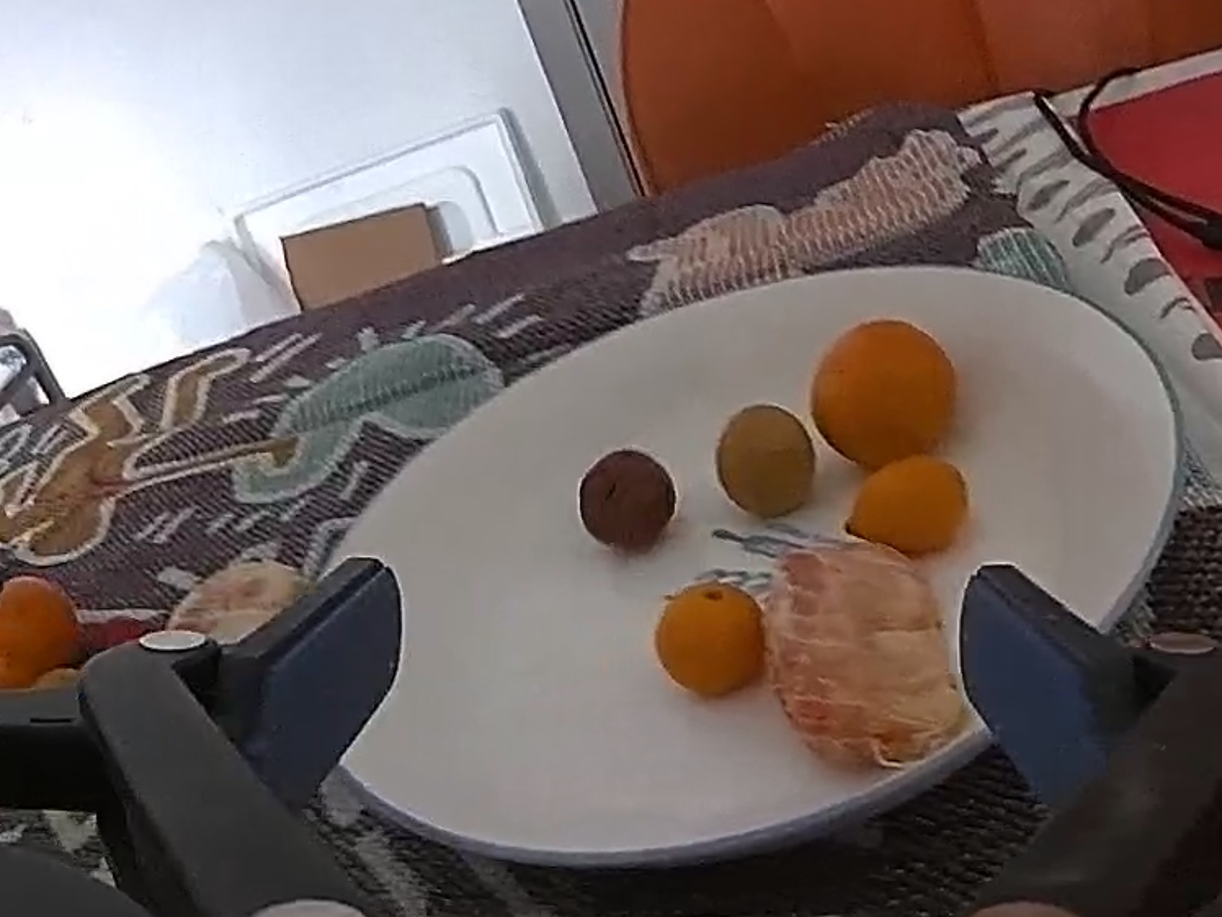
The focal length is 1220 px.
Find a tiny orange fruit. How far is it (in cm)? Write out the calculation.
Location: (912, 504)
Endpoints: (863, 484), (962, 522)
Apparent size = √((962 - 863)² + (522 - 484)²) = 106 px
Real size ≈ 2.5 cm
Distance from the camera = focal length × real size / apparent size = 1220 × 2.5 / 106 = 28.8 cm
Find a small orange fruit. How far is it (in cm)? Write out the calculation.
Location: (884, 378)
Endpoints: (812, 414), (952, 371)
Apparent size = √((952 - 812)² + (414 - 371)²) = 146 px
Real size ≈ 3.7 cm
Distance from the camera = focal length × real size / apparent size = 1220 × 3.7 / 146 = 30.9 cm
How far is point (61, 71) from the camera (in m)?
1.729
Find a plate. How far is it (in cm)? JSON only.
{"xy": [531, 733], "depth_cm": 25.6}
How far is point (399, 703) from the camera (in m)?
0.258
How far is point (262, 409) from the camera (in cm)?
49.1
